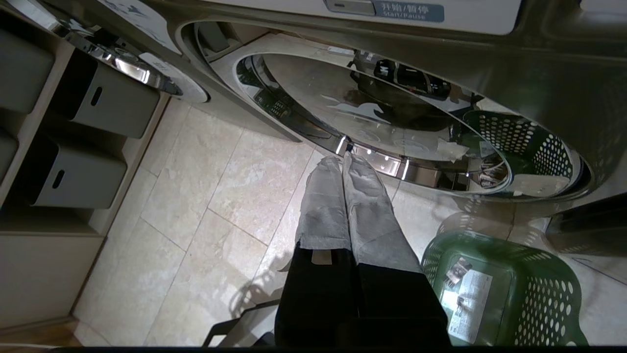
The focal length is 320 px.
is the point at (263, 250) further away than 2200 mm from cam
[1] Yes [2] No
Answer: [2] No
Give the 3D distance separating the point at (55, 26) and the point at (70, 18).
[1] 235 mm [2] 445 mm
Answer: [1] 235 mm
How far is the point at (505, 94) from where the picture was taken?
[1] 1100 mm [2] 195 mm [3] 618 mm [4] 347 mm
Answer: [2] 195 mm
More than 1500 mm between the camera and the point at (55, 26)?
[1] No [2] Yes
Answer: [1] No
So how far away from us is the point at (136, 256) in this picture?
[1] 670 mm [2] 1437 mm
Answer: [2] 1437 mm
